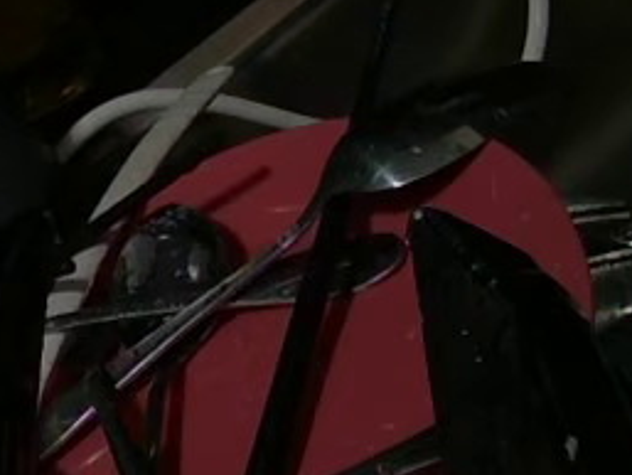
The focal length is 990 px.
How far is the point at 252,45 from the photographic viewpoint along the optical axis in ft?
1.676

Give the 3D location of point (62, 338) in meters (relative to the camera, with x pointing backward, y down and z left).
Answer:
(-0.302, 0.032, 0.079)

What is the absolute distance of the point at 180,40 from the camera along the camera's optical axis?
52.5cm

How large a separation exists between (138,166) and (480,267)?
27.0 cm

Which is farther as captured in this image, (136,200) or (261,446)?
(136,200)

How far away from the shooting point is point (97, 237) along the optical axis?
32.8 cm

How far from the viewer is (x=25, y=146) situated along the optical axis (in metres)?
0.416

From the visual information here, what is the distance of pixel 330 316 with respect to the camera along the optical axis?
269mm

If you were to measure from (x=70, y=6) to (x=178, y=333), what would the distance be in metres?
0.292

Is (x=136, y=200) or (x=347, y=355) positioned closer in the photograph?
(x=347, y=355)

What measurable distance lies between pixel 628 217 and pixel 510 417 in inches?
19.50

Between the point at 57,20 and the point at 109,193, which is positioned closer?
the point at 109,193

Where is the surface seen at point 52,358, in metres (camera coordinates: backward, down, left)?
(-0.303, 0.038, 0.082)

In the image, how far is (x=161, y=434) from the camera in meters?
0.267

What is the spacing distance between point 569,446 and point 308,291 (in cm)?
18.3

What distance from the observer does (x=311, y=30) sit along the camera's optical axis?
52.3 centimetres

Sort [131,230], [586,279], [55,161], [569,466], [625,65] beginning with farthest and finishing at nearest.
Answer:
[625,65] > [55,161] > [131,230] > [586,279] > [569,466]

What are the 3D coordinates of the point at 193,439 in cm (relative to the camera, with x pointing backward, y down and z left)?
(-26.2, 5.3, 3.3)

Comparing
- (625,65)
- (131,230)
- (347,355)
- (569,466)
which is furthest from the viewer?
(625,65)

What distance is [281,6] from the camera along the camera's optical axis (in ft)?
1.707

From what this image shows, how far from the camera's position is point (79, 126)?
0.453 meters

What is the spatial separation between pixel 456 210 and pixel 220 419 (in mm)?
82

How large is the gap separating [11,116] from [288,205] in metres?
0.166
